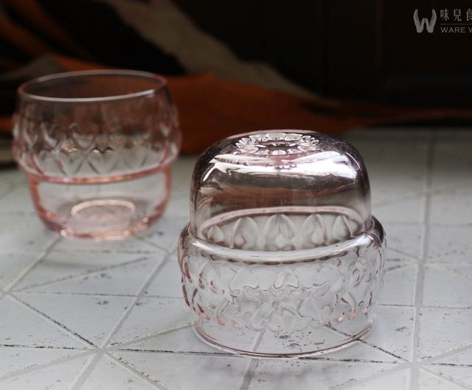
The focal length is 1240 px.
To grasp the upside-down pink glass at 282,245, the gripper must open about 92 mm.
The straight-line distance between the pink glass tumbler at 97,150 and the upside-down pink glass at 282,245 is 171 mm.
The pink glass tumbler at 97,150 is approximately 89 mm in width.
